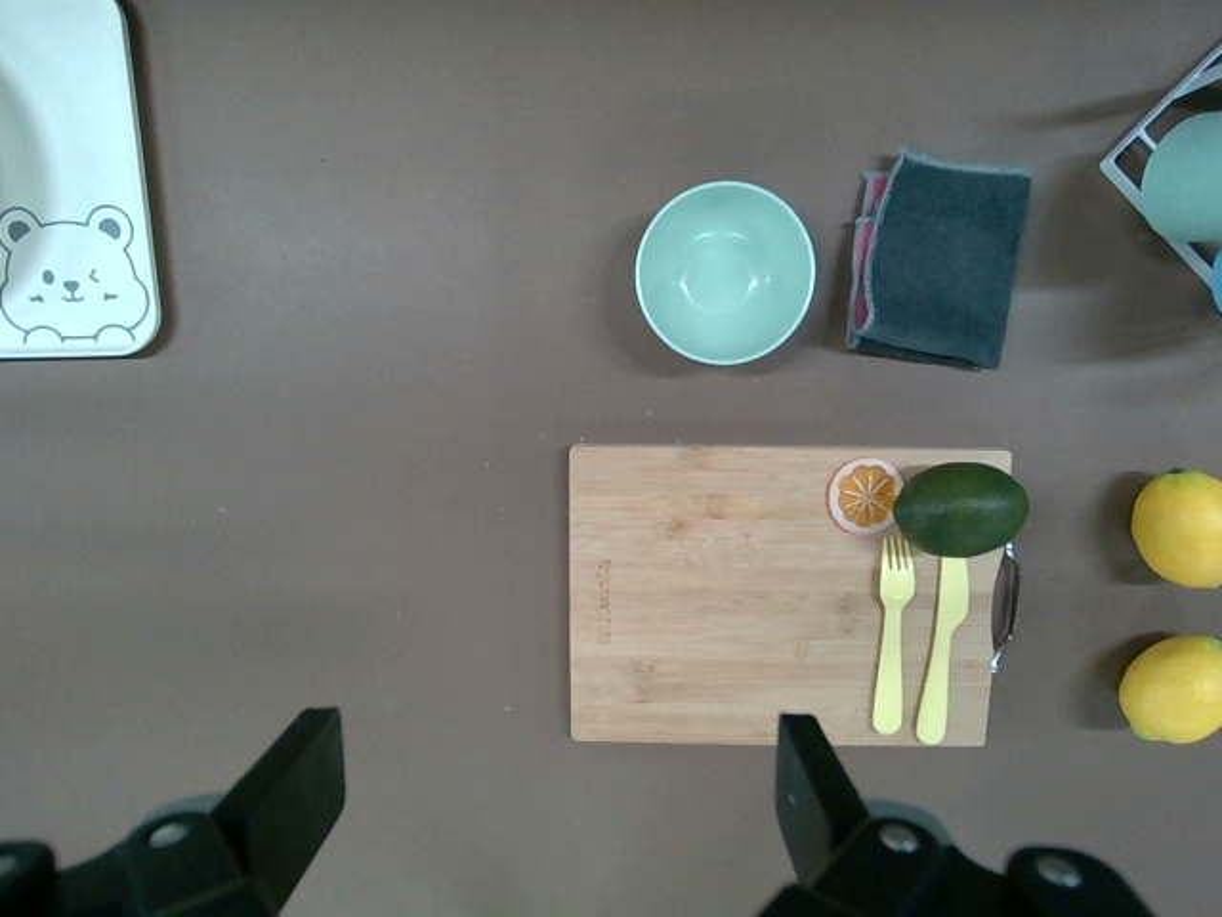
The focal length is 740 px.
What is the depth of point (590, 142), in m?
0.535
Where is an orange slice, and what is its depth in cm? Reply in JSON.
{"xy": [863, 488], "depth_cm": 54.7}
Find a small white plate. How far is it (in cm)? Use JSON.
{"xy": [79, 272], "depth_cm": 55.8}
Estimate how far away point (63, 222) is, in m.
0.553
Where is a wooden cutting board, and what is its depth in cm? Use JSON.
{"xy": [728, 612], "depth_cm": 57.1}
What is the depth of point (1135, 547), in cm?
56.7
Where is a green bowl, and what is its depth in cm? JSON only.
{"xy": [728, 253], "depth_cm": 52.9}
